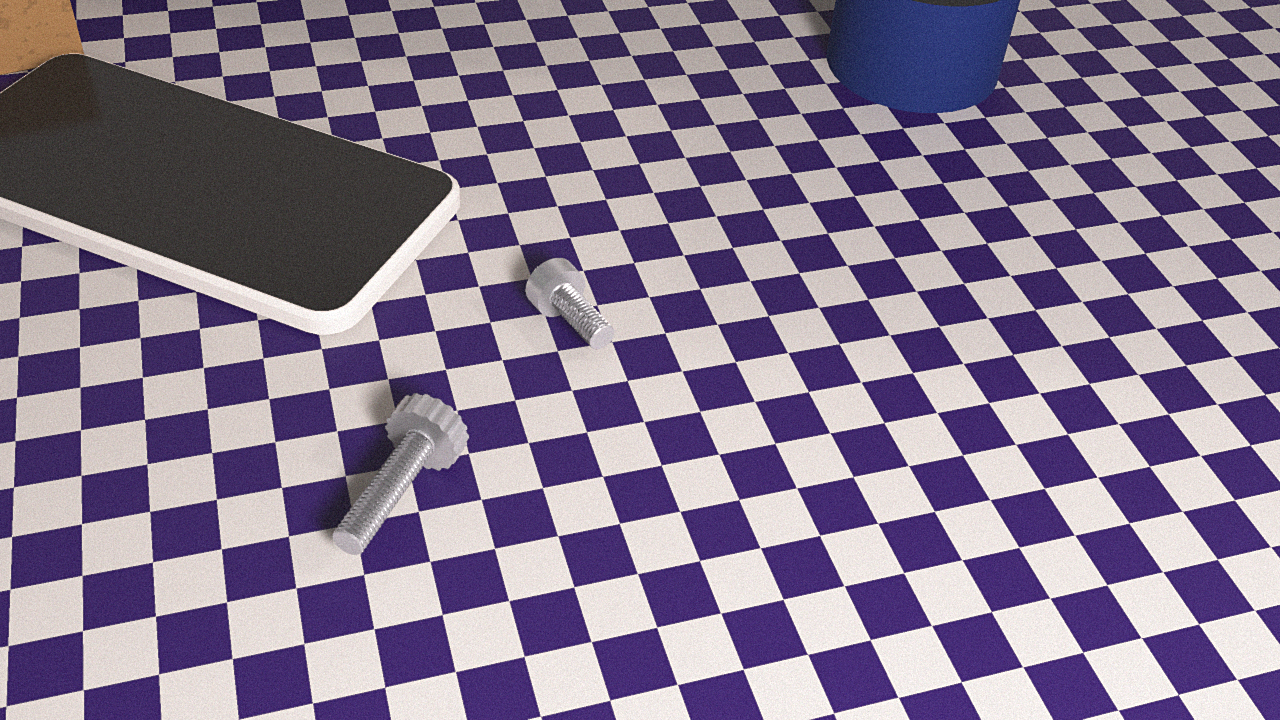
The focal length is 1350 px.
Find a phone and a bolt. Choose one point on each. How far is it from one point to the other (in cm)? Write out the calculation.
Phone: at (213, 192), depth ~ 38.9 cm
Bolt: at (567, 300), depth ~ 36.1 cm
Offset in the image plane ~ 10.8 cm
Depth offset = 38.9 - 36.1 = 2.8 cm
Total distance = sqrt(offset in the image plane**2 + depth offset**2) = sqrt(10.8**2 + 2.8**2) = 11.2 cm
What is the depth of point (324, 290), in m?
0.362
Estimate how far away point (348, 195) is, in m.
0.392
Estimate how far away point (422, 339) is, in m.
0.363
